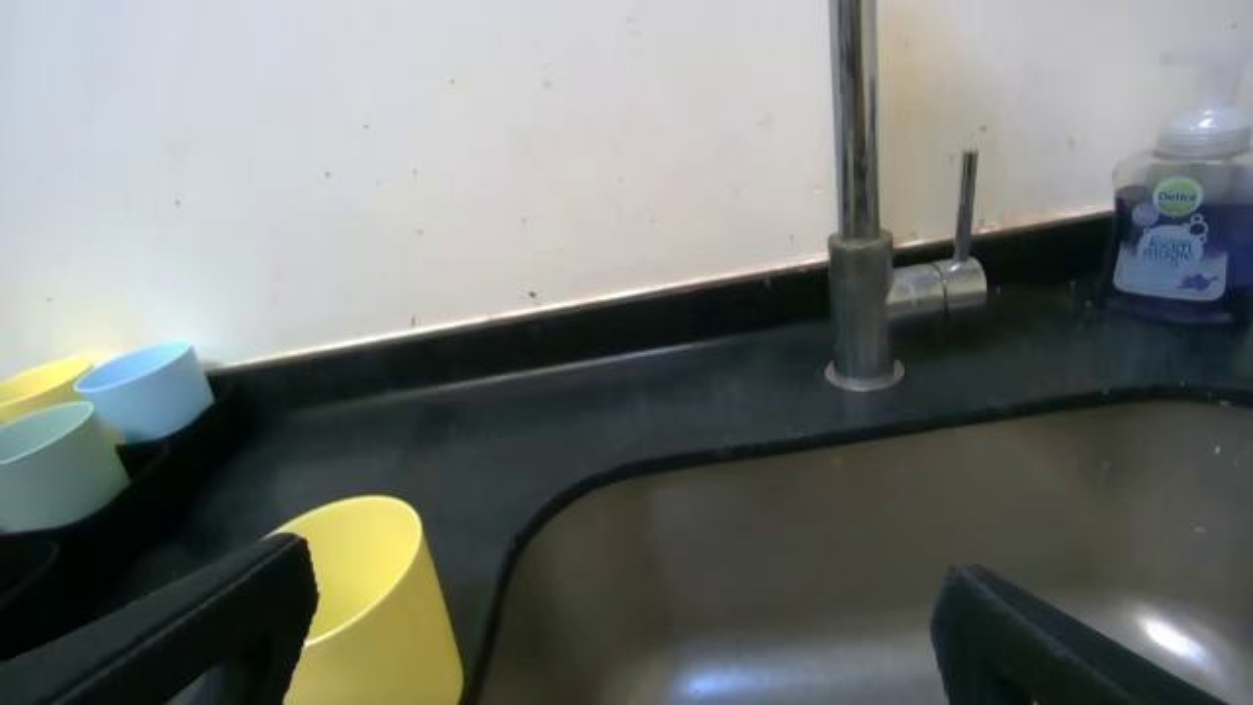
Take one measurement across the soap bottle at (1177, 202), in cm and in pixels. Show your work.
True size ≈ 18.2 cm
Edges: (1177, 55), (1177, 322)
Size in pixels = 322 - 55 = 267 px
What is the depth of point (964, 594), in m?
0.092
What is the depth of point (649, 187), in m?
0.473
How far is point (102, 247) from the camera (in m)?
0.508
